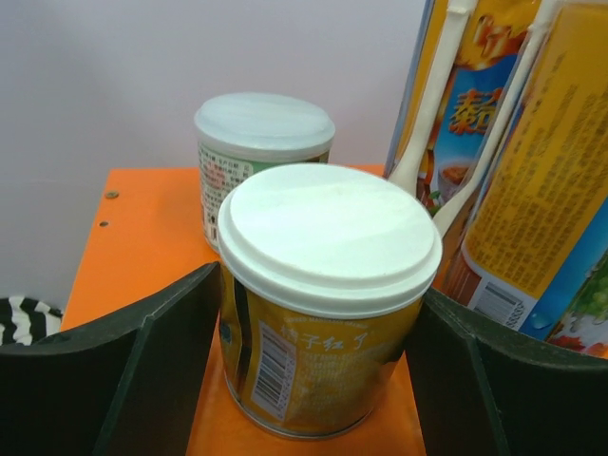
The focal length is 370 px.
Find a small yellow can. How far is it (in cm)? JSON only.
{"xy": [330, 252], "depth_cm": 9.1}
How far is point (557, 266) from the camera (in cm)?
11.4
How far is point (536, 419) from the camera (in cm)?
5.8
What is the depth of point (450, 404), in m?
0.09
